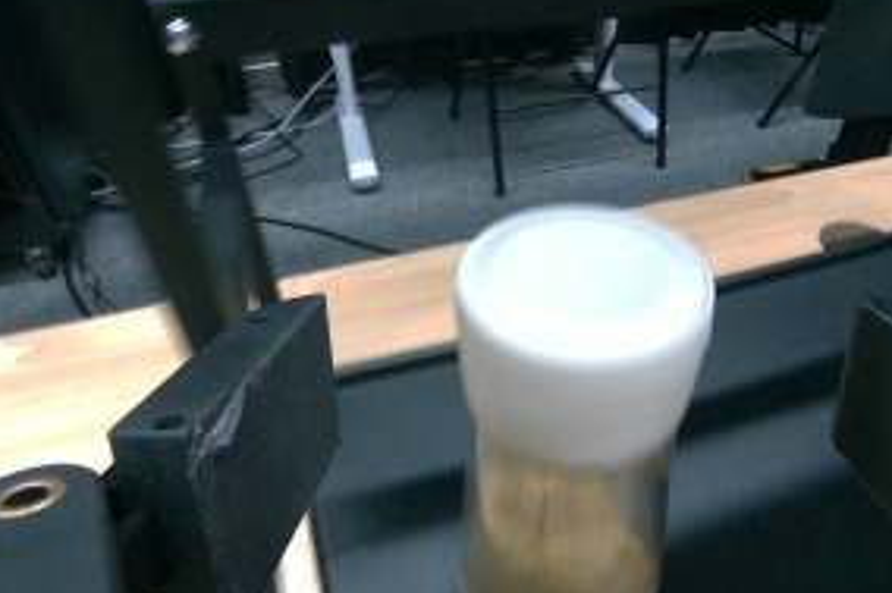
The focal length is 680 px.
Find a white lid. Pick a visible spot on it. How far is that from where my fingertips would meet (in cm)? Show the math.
Where the fingertips would meet: at (591, 345), depth: about 11.2 cm
White lid: at (582, 280), depth: about 14.2 cm
Forward = object depth - fingertip depth = 14.2 - 11.2 = 3.0 cm
Right of the fingertips: about 0.1 cm
Down from the fingertips: about -1.3 cm
Distance = sqrt(forward^2 + right^2 + down^2) = sqrt(3.0^2 + 0.1^2 + (-1.3)^2) = 3.3 cm
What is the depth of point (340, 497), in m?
0.27
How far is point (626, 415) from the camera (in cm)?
13.9
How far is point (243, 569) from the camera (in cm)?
7.8
